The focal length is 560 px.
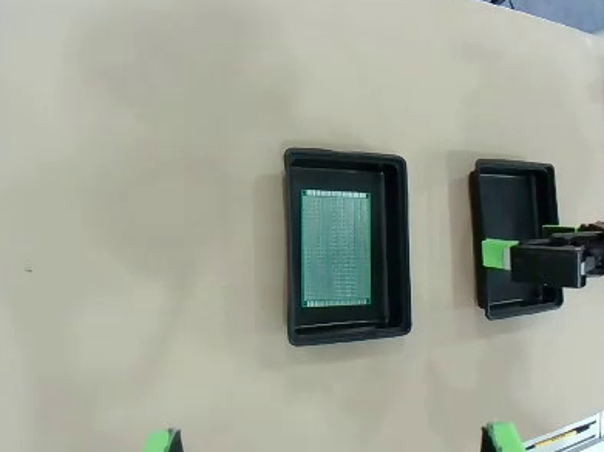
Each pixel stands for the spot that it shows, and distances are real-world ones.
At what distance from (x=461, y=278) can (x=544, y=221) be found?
15.5cm

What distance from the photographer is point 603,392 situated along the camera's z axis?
0.742 m

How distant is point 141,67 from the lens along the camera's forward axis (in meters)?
0.509

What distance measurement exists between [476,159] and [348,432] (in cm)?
36.0

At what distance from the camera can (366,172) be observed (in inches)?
23.45

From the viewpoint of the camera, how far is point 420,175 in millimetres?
626

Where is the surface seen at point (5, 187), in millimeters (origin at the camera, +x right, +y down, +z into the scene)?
(-268, -39, 454)

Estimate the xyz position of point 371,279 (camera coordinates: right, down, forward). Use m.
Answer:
(0.074, 0.058, 0.591)

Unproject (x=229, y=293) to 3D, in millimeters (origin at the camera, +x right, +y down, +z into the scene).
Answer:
(-70, 65, 530)

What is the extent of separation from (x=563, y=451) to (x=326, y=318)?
626 mm

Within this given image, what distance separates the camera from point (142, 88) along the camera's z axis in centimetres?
50.9

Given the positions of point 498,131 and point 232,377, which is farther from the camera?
point 498,131

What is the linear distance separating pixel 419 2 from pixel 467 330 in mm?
409

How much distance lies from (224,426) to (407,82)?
0.429m

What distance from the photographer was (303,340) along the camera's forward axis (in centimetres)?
52.4

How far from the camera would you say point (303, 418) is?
0.550 metres

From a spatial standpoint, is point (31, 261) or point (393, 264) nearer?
point (31, 261)

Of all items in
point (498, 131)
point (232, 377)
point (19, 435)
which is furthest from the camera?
point (498, 131)

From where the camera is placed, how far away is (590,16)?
215.0 cm

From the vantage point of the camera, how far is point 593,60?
77.4 cm

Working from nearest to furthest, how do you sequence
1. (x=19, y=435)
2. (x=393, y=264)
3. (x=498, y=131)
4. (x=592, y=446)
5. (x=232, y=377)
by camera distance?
1. (x=19, y=435)
2. (x=232, y=377)
3. (x=393, y=264)
4. (x=498, y=131)
5. (x=592, y=446)

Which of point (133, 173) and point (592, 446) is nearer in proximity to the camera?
point (133, 173)

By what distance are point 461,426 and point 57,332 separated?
1.549 feet
